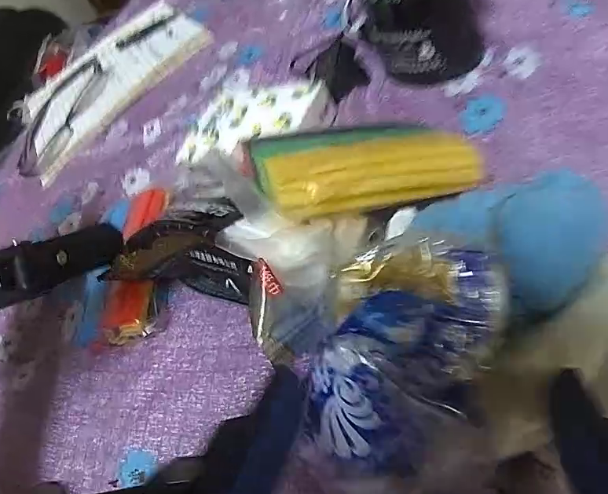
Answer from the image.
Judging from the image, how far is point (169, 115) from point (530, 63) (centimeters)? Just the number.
23.7

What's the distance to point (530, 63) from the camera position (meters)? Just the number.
0.210

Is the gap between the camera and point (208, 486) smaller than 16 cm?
yes

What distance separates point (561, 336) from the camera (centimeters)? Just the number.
11.2

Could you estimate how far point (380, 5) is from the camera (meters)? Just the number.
0.209

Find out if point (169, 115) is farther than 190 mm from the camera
yes

